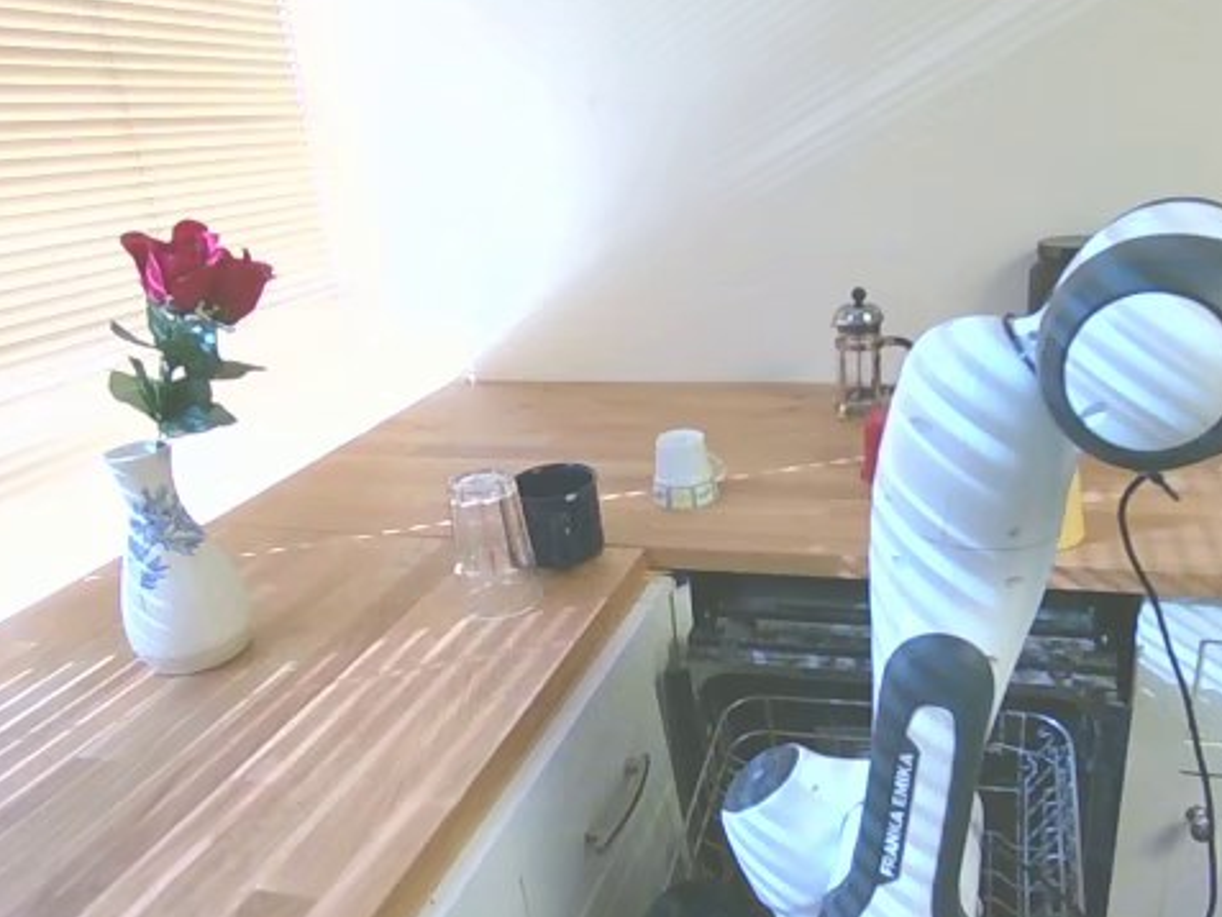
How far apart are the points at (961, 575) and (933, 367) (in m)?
0.120
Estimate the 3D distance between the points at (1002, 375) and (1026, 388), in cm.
1.4
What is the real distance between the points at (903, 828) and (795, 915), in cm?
17.1
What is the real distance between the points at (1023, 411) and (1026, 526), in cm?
7.1
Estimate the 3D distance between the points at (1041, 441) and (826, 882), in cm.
35.1
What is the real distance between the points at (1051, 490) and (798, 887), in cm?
33.5
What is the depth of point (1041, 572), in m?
0.600
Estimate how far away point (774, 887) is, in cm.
71.7
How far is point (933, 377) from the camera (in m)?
0.573
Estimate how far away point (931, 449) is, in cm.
57.6
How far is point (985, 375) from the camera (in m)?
0.553
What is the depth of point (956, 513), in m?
0.576
